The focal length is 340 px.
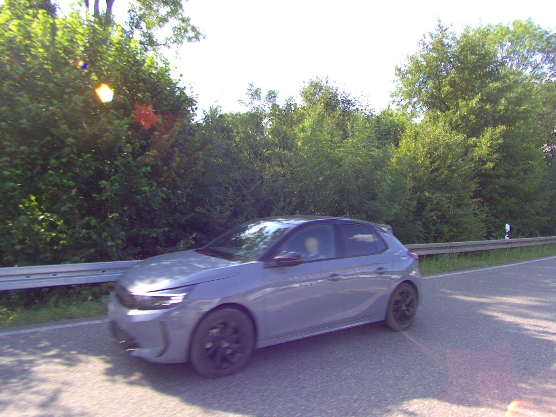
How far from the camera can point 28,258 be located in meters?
5.90

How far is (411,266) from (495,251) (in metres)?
10.4

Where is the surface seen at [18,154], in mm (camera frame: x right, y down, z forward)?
(-4164, -839, 5348)

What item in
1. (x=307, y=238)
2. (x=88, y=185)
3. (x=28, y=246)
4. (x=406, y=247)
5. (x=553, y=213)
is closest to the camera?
(x=406, y=247)

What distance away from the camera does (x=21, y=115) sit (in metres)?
5.15

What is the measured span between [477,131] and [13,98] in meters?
21.5

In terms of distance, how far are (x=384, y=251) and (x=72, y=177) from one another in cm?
523

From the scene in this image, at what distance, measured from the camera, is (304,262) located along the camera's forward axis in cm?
365

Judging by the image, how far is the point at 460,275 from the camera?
843cm

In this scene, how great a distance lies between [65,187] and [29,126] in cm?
105

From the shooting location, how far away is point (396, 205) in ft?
34.2

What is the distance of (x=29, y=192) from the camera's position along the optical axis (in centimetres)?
567

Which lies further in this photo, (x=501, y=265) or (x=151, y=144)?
(x=501, y=265)

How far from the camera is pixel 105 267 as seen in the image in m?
5.38

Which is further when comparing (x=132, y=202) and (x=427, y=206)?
(x=427, y=206)

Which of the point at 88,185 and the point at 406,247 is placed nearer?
the point at 406,247

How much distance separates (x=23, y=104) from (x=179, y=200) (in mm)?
3291

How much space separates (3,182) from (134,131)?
87.8 inches

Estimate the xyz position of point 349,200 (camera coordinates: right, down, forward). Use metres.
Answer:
(2.05, -0.21, 9.90)

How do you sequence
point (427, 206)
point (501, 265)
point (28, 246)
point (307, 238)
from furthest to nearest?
point (427, 206) > point (501, 265) > point (28, 246) > point (307, 238)

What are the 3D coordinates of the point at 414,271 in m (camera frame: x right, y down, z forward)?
(1.83, 0.81, 4.65)

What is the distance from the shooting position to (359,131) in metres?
10.00

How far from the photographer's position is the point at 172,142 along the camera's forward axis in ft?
22.8
